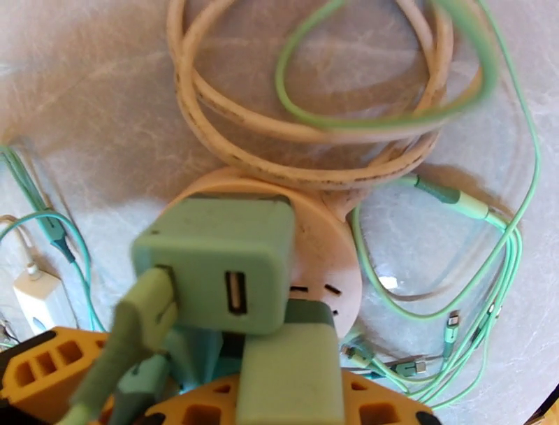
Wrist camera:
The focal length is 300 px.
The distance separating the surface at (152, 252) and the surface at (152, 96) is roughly 8.9 centimeters.
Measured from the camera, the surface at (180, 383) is 8.2 centimeters away.
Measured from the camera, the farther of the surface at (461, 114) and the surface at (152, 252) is the surface at (461, 114).
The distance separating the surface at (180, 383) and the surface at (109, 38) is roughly 15.7 centimeters.
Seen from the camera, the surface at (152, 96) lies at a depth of 11.4 centimeters.
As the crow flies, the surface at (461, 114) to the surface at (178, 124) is 12.8 centimeters.
